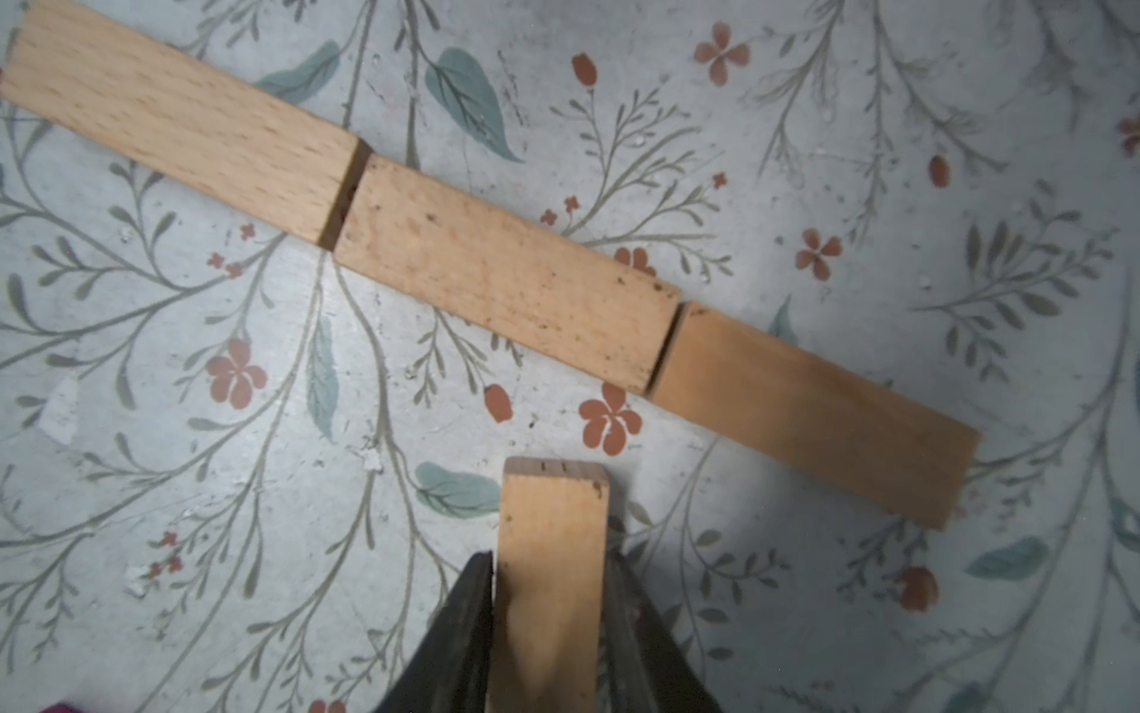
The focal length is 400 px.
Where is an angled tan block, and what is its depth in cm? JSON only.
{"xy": [738, 382], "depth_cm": 9.2}
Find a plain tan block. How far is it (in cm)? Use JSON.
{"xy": [425, 239], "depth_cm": 8.9}
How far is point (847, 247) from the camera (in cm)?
10.6
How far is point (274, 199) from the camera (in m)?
0.088
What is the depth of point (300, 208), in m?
0.088
